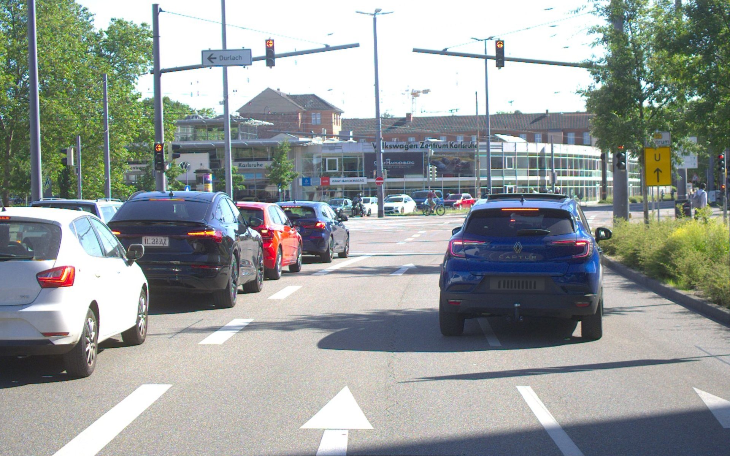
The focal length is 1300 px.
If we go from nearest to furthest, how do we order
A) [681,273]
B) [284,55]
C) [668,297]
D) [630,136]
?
[668,297] → [681,273] → [630,136] → [284,55]

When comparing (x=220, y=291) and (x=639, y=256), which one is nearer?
(x=220, y=291)

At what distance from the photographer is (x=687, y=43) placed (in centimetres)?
1963

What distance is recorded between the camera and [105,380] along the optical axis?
36.1 feet

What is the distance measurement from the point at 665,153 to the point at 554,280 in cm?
1735

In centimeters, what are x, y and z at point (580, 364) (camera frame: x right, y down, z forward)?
(206, 133, 1235)

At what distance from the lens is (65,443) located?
8.25m

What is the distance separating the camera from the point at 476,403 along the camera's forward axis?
9.90 meters

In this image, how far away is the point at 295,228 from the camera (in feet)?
81.3

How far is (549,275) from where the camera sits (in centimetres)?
1362

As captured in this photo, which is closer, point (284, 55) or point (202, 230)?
point (202, 230)

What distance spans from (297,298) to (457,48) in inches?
823

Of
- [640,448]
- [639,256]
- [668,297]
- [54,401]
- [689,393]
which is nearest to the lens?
[640,448]

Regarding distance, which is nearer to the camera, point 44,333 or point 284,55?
point 44,333

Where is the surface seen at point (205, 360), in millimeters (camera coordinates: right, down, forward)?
(-1491, 1300, 12399)

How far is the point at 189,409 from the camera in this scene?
958 cm

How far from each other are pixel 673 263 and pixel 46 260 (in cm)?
1393

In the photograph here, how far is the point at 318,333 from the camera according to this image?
14.9m

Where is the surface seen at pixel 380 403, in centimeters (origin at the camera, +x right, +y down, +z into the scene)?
(14, 135, 985)

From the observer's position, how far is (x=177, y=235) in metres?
17.3

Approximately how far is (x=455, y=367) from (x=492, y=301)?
1.81m

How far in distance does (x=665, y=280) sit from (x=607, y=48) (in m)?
10.9

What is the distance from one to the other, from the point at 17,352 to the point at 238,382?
1.83m
